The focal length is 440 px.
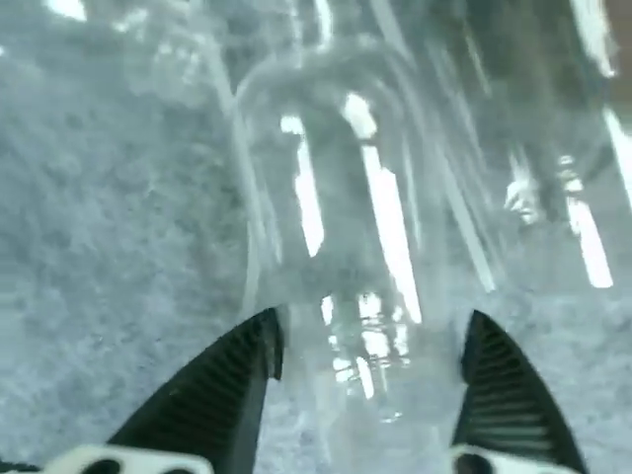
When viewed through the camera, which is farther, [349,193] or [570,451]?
[349,193]

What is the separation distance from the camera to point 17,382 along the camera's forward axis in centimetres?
13.6

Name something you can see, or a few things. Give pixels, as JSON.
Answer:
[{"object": "clear plastic bottle", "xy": [336, 197]}]

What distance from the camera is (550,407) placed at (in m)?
0.084

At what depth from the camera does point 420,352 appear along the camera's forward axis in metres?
0.135

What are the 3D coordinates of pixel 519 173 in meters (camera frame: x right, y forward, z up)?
(0.051, 0.117, 0.017)

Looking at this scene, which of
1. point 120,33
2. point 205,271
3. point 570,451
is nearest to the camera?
point 570,451

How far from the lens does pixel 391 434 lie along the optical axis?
0.147 meters

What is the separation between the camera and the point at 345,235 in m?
0.122

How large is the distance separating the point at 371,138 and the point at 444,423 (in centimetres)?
9.5

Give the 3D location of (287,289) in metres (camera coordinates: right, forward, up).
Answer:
(-0.011, 0.127, -0.015)

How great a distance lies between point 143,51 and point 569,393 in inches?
6.15

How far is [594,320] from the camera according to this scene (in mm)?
133

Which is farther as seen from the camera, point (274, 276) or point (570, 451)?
point (274, 276)

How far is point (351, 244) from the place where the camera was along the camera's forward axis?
12.3 cm

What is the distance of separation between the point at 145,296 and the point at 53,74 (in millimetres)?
61

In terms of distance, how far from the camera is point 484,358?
10.1cm

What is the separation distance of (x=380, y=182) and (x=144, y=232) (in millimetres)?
65
